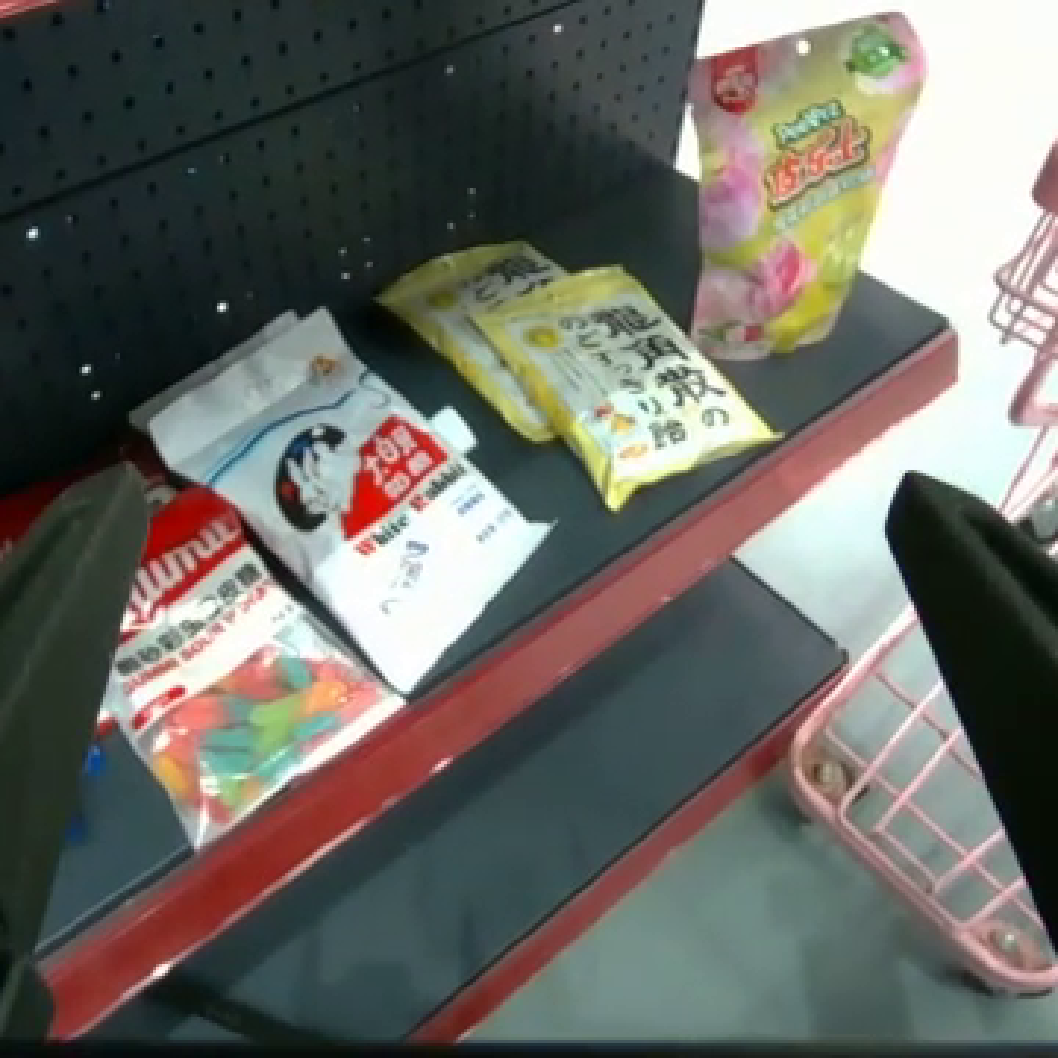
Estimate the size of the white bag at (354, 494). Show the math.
Physical size ≈ 20.8 cm
Opposite edges: (226, 369), (477, 613)
Apparent size = sqrt((477 - 226)^2 + (613 - 369)^2) = 350 px
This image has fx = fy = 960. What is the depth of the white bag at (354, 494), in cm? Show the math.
Depth = focal length * physical size / apparent size = 960 * 20.8 / 350 = 57.1 cm
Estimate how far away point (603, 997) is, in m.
0.879
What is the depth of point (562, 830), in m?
0.846
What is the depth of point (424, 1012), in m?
0.771
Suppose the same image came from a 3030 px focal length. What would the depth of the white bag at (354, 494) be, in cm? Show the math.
Depth = focal length * physical size / apparent size = 3030 * 20.8 / 350 = 180.1 cm
